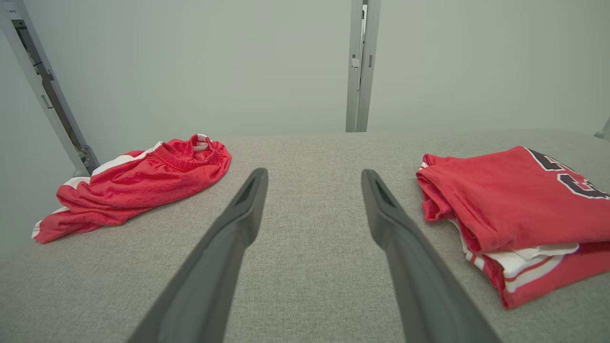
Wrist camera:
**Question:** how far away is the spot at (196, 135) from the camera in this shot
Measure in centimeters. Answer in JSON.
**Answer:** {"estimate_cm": 42.2}

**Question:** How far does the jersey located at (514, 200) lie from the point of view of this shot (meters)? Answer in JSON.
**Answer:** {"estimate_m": 0.237}

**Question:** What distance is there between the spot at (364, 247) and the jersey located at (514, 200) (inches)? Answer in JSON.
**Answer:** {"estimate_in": 6.5}

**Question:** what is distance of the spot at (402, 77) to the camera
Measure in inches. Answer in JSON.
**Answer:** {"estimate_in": 29.5}

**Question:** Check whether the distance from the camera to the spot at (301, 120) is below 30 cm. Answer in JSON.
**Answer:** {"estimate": false}

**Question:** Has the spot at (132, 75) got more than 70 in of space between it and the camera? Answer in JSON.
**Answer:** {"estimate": false}

